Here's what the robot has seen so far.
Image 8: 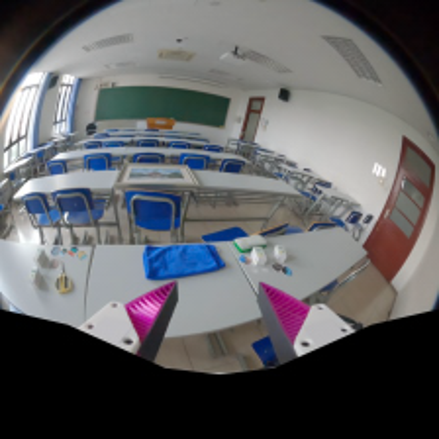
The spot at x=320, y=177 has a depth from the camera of 3.66 m.
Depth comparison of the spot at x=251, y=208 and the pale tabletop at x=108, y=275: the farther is the spot at x=251, y=208.
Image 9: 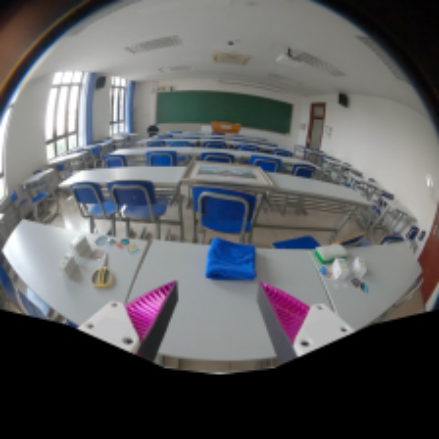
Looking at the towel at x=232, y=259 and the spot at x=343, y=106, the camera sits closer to the towel at x=232, y=259.
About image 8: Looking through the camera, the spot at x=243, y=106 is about 6.29 m away.
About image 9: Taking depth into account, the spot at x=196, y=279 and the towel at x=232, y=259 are 0.13 m apart.
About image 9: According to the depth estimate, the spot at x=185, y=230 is 1.94 m from the camera.
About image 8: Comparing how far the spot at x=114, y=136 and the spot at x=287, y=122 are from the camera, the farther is the spot at x=287, y=122.
